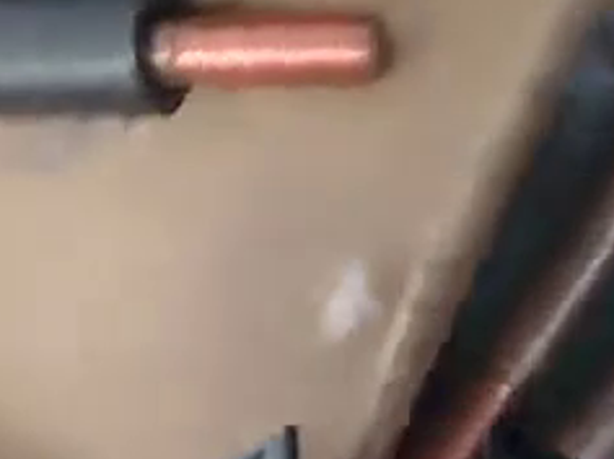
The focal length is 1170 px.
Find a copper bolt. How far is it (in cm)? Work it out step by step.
Location: (216, 47)
Opposite edges: (146, 49), (384, 49)
Size in pixels = 384 - 146 = 238 px
Actual size ~ 3.3 cm
Distance from the camera = focal length * actual size / size in pixels = 1170 * 3.3 / 238 = 16.2 cm
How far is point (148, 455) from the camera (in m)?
0.170
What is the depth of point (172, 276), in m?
0.169
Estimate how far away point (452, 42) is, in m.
0.156
